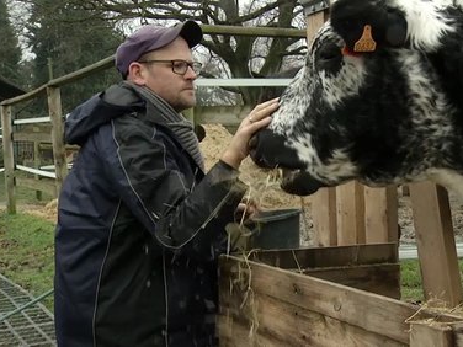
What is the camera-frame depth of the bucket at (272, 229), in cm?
402.3
